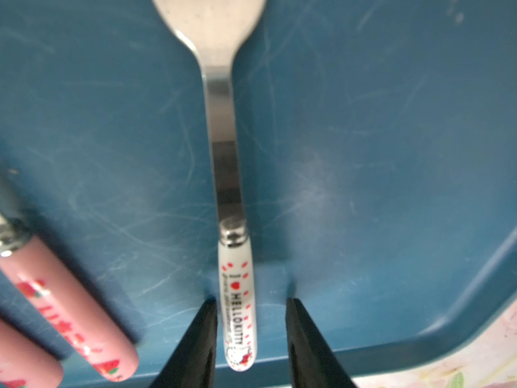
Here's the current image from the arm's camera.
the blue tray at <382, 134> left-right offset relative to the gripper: Right: 3.4 centimeters
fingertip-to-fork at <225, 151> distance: 7.3 centimeters
